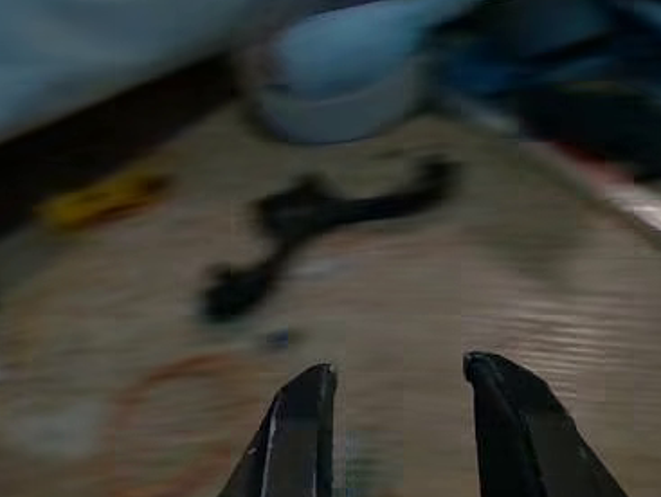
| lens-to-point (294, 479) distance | 7.8 centimetres. |
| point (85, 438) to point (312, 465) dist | 13.3 centimetres. |
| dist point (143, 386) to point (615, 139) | 17.4 centimetres. |
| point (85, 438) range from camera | 19.4 centimetres. |
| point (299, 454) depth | 8.1 centimetres. |
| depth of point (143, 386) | 20.6 centimetres. |
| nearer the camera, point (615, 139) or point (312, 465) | Point (312, 465). |
